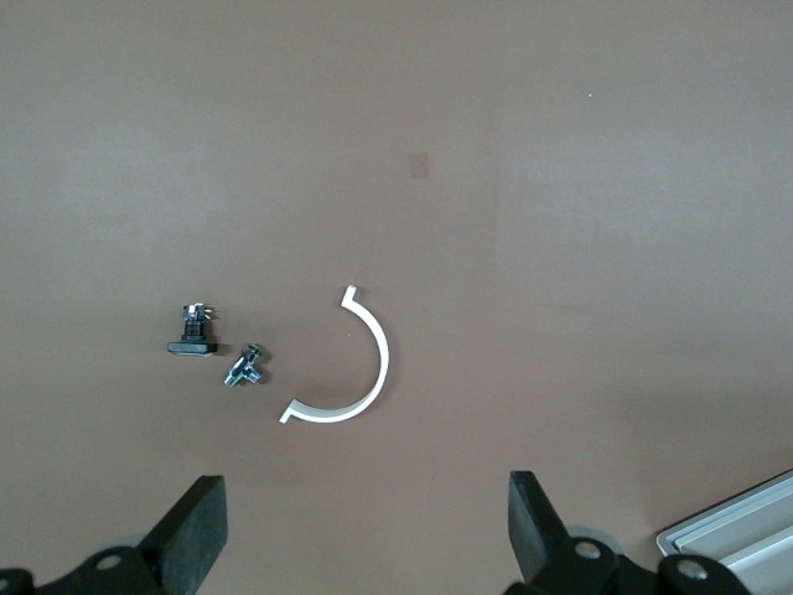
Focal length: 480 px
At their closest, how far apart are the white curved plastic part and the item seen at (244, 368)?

~4.7cm

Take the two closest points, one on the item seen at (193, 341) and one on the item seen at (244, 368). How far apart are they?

~2.8cm

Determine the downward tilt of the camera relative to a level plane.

~83°

